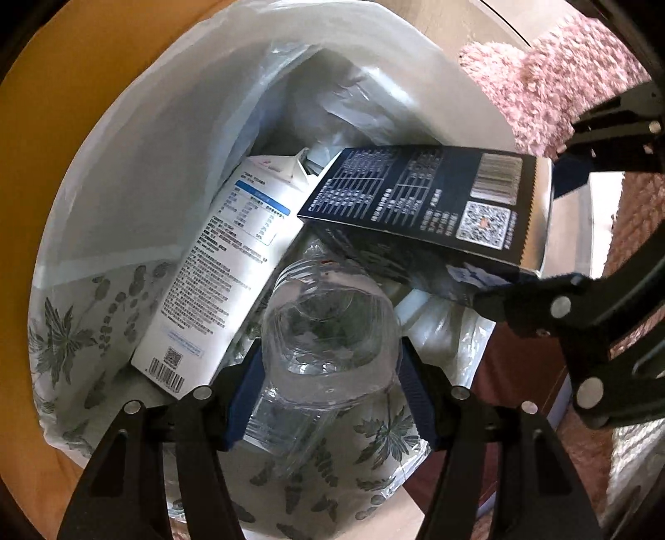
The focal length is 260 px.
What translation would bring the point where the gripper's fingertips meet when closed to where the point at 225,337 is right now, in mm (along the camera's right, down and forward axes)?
(-73, 6, 37)

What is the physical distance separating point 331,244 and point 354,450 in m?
0.15

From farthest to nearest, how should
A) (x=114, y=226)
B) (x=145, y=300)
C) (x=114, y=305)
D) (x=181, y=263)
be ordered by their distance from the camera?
(x=181, y=263)
(x=145, y=300)
(x=114, y=305)
(x=114, y=226)

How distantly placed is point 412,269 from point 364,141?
0.269ft

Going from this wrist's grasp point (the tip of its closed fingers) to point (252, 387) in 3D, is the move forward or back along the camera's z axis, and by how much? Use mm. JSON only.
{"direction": "back", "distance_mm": 40}

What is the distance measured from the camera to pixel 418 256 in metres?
0.11

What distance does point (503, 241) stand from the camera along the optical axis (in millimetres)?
74

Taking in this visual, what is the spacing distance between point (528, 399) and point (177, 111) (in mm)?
326

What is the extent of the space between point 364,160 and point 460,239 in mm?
79

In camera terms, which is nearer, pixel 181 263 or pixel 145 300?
pixel 145 300

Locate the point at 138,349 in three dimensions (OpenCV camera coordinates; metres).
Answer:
(-0.141, 0.052, 0.146)

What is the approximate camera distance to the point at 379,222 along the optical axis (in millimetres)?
112

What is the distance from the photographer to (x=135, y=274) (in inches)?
4.04

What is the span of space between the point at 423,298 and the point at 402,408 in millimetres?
75

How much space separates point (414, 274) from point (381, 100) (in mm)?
93

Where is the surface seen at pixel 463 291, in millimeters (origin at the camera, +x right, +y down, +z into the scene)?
(65, 6, 112)

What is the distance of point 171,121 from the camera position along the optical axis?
2.68 inches

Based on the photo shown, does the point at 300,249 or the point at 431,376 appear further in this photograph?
the point at 300,249

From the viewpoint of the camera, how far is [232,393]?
0.08 metres

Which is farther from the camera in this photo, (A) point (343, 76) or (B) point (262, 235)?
(B) point (262, 235)

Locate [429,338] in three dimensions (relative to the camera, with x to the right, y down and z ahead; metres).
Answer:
(0.064, 0.038, 0.153)

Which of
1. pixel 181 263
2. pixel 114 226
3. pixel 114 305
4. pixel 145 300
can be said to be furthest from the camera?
pixel 181 263

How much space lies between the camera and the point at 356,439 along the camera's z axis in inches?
6.32

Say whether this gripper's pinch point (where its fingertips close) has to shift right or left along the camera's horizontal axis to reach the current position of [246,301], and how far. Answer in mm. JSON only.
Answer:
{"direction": "left", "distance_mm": 57}

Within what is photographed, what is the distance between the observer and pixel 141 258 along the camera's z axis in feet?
0.34

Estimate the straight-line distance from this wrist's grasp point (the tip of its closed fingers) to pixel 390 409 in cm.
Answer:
7.2

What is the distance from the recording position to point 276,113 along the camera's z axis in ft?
0.43
